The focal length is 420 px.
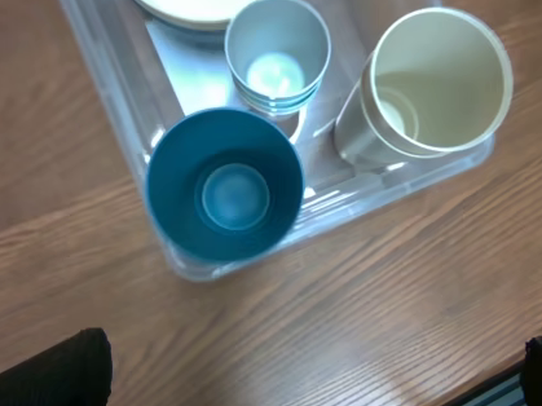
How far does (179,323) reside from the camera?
44.4 centimetres

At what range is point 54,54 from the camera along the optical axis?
0.45 meters

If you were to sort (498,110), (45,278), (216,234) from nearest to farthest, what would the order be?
(498,110) < (216,234) < (45,278)

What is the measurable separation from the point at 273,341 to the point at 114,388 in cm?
16.4

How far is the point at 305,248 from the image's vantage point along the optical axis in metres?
0.45

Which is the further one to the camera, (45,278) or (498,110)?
(45,278)

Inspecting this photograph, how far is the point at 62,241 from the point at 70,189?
0.171 ft

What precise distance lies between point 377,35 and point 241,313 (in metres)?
0.34

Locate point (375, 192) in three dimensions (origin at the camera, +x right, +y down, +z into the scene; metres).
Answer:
(0.089, -0.009, 0.347)

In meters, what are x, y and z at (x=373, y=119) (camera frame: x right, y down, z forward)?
(0.067, -0.055, 0.269)

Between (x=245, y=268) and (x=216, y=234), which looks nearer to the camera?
(x=216, y=234)

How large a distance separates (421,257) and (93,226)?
34.7 cm

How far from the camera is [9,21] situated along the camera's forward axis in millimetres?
450

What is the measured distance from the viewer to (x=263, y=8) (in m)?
0.32

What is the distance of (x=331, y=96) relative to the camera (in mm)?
455

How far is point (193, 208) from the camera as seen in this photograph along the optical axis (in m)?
0.33

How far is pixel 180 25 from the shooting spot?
1.203 ft

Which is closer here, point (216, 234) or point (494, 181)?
point (216, 234)

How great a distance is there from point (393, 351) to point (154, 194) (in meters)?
0.33

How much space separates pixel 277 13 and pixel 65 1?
152 millimetres

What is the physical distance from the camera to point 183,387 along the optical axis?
442 mm

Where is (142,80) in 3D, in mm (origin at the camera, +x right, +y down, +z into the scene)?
(-131, -126, 451)

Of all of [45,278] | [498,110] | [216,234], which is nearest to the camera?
[498,110]
